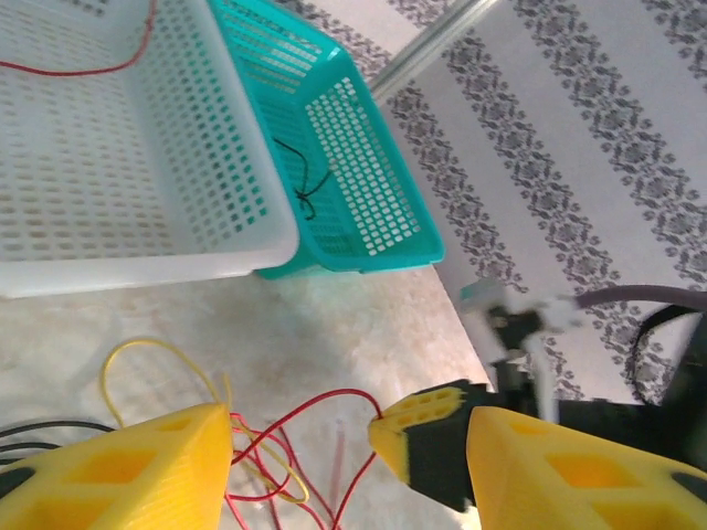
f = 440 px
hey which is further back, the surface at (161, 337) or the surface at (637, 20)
the surface at (637, 20)
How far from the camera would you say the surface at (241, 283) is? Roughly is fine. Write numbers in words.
seventeen inches
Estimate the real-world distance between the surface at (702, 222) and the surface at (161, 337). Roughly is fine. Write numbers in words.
twenty-seven inches
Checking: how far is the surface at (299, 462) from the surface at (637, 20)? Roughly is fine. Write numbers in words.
twenty-nine inches
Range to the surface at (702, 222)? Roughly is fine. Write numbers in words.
twenty-three inches
